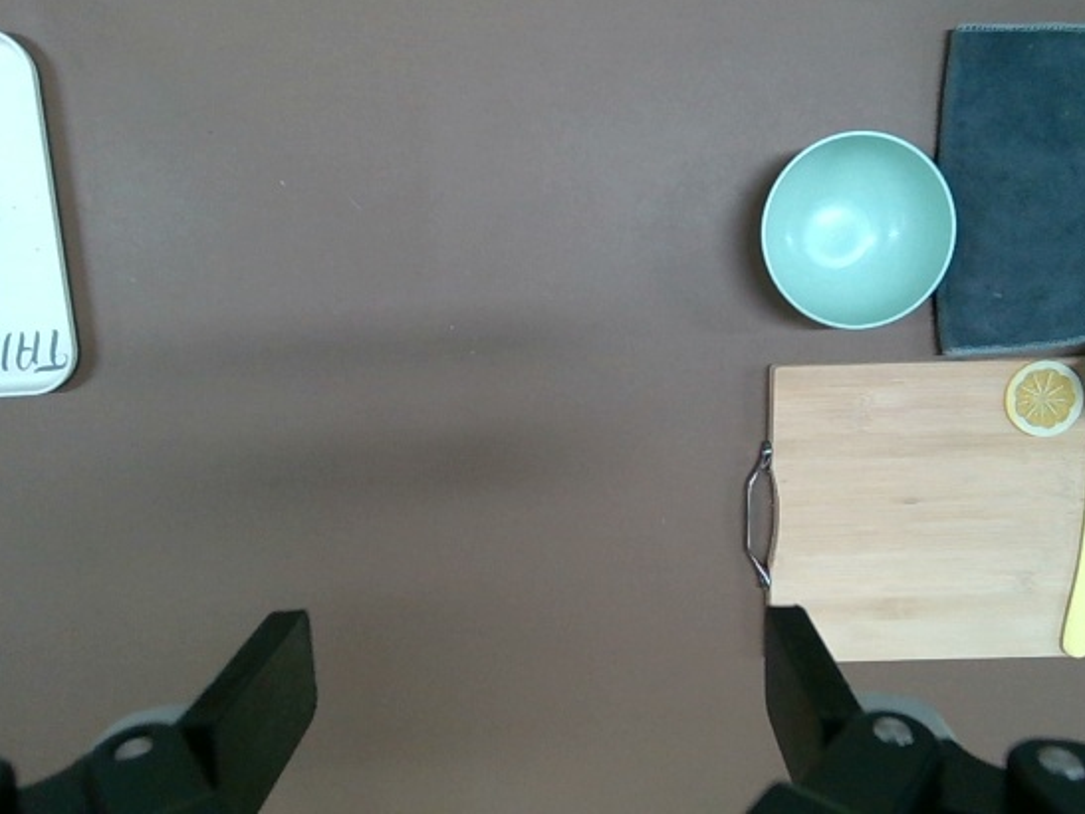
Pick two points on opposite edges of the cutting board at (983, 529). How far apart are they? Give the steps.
True span ≈ 23.5 cm
Opposite edges: (983, 360), (983, 656)
Span in pixels = 656 - 360 = 296 px
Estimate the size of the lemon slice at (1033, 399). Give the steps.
True span ≈ 5.7 cm
Opposite edges: (1006, 399), (1082, 399)
Span in pixels = 1082 - 1006 = 76 px
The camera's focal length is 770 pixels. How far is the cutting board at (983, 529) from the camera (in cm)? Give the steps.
Distance from the camera = focal length * true span / span in pixels = 770 * 23.5 / 296 = 61.1 cm
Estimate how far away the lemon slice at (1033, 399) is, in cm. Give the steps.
Distance from the camera = focal length * true span / span in pixels = 770 * 5.7 / 76 = 57.8 cm
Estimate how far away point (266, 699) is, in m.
0.127
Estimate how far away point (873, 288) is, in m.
0.555
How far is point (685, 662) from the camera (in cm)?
61.1
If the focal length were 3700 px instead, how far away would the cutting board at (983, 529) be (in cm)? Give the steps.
Distance from the camera = focal length * true span / span in pixels = 3700 * 23.5 / 296 = 293.8 cm
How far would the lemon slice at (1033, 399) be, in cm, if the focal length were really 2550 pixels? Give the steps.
Distance from the camera = focal length * true span / span in pixels = 2550 * 5.7 / 76 = 191.2 cm
